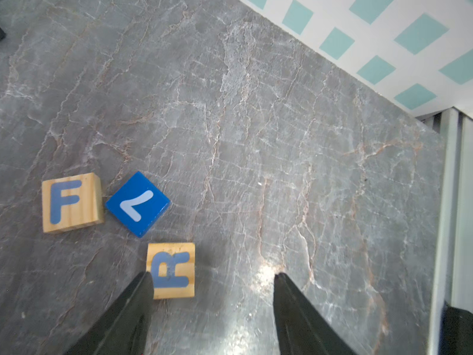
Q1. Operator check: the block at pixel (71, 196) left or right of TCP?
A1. left

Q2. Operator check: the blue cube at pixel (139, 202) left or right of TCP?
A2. left

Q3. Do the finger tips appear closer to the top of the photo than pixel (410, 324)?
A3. yes

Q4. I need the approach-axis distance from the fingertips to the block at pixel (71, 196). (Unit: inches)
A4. 1.6

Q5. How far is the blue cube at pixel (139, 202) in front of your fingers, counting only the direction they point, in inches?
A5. 1.8

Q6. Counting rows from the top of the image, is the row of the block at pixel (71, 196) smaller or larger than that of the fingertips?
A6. smaller

